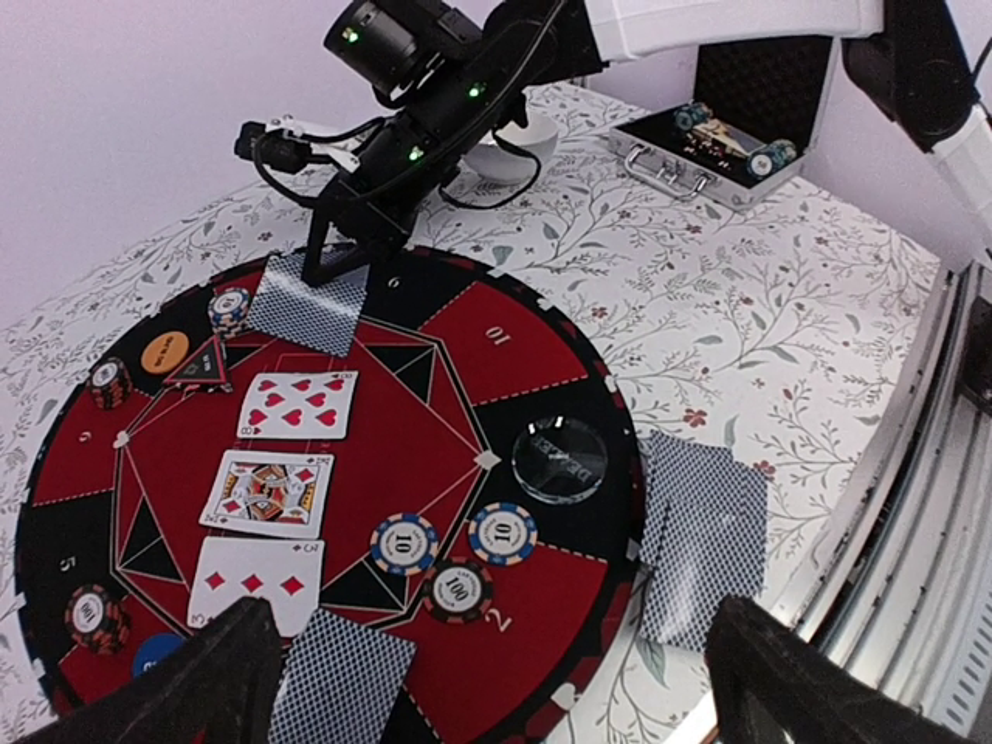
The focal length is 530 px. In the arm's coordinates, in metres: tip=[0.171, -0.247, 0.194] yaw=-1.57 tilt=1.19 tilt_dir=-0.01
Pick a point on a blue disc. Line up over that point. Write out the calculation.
Blue disc: pixel (157, 642)
Going straight down, the gripper lands at: (487, 712)
Error right in the picture ≈ -0.198 m
Error up in the picture ≈ 0.017 m
Picture right, in the arm's axes = (cos(yaw), sin(yaw)) = (cos(-1.57), sin(-1.57)) = (0.001, -1.000)
Picture up, in the arm's axes = (-sin(yaw), cos(yaw)) = (1.000, 0.001)
Move = error right × picture right + error up × picture up = -0.198 × (0.001, -1.000) + 0.017 × (1.000, 0.001) = (0.017, 0.198) m
Target = tip + move = (0.171, -0.247) + (0.017, 0.198) = (0.188, -0.049) m
Distance to move = √(0.017² + 0.198²) = 0.199 m
Lined up before moving (within 0.02 m)? 0.199 ≥ 0.02, so no
